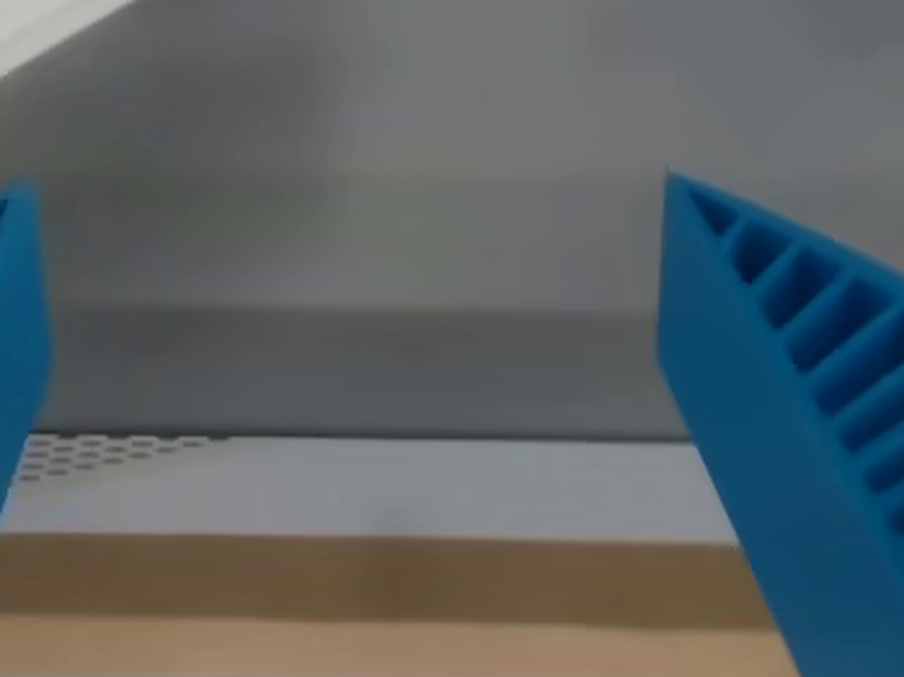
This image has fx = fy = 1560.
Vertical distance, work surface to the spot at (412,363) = 0.0 cm
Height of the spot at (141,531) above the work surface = 3.6 cm
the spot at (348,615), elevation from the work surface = 5.8 cm
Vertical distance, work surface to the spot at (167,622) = 6.0 cm
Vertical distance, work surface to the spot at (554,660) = 6.1 cm
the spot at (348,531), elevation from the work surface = 3.4 cm
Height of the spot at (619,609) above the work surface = 5.5 cm
